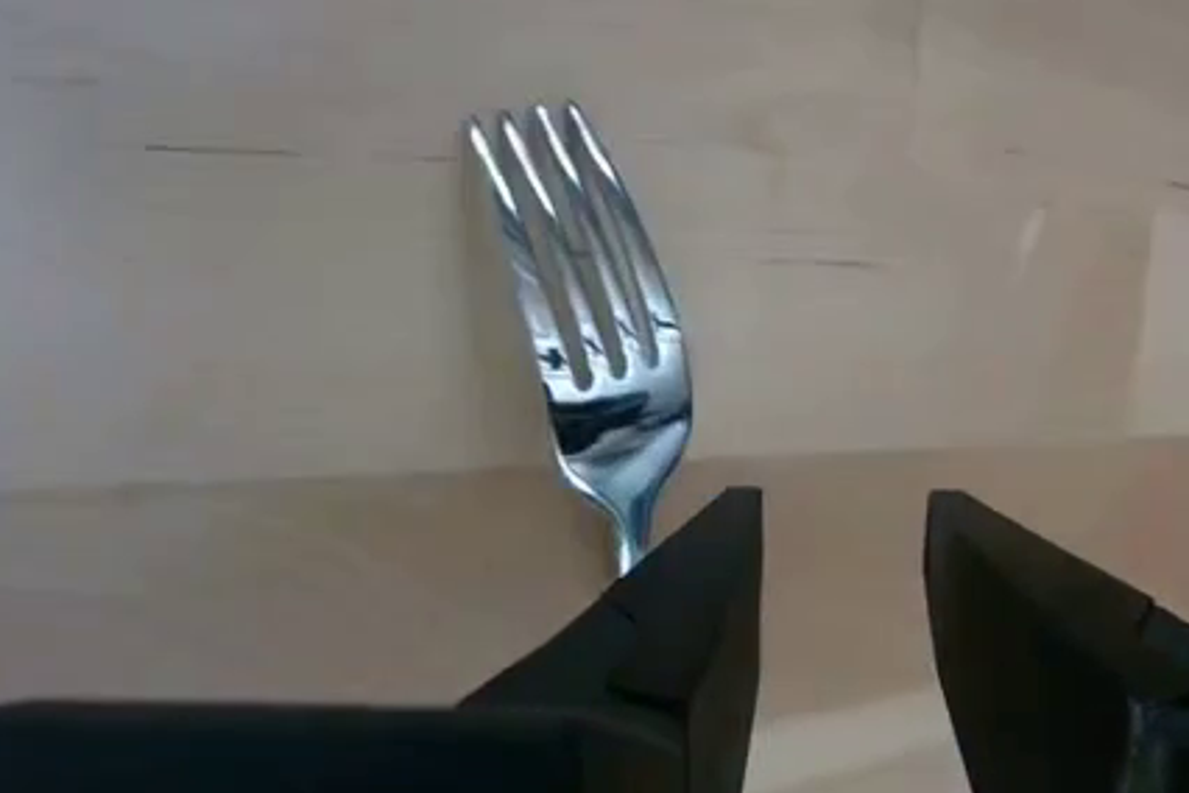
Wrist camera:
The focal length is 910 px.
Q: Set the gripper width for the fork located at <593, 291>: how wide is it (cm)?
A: The fork located at <593, 291> measures 2.0 centimetres across.
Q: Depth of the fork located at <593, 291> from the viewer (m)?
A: The distance between the lens and the fork located at <593, 291> is 0.121 metres.
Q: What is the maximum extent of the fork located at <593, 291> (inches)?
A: Measured end to end, the fork located at <593, 291> is approximately 2.2 inches.
